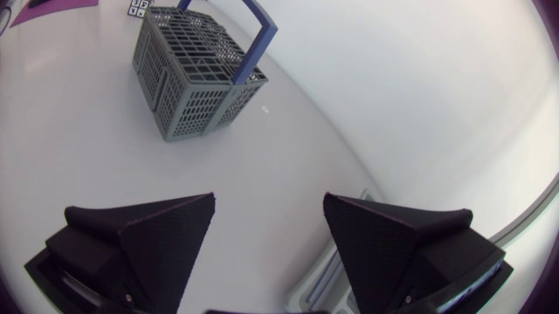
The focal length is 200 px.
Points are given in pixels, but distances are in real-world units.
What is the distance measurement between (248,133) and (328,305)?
353 millimetres

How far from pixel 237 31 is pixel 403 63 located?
0.612 metres

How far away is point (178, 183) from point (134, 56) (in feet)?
0.856

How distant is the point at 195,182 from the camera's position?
10.34 inches

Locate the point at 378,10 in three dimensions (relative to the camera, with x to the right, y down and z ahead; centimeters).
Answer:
(34.3, -43.7, 45.6)

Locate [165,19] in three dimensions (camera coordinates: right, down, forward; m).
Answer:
(-0.168, -0.203, 0.234)

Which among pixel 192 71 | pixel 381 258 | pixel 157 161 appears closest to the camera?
pixel 381 258

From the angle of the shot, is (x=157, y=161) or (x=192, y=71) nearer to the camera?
(x=192, y=71)

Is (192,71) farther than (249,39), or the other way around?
(249,39)

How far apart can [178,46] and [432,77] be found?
2.209 feet

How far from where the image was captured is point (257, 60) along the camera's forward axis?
0.740ft

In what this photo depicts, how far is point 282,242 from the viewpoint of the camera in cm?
29.3

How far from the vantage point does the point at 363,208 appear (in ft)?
0.220

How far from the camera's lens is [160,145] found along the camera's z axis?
0.258 m

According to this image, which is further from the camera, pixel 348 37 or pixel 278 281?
pixel 348 37

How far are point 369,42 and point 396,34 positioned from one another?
100 mm

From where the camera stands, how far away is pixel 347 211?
80mm

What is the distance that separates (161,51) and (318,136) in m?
0.461

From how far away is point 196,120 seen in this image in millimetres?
265

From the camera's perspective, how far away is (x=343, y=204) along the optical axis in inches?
3.27

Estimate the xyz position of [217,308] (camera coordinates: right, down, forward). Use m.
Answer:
(-0.065, 0.197, 0.176)

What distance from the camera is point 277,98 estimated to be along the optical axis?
54.0cm

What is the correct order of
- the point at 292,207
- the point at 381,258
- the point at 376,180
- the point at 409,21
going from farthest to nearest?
the point at 376,180, the point at 409,21, the point at 292,207, the point at 381,258
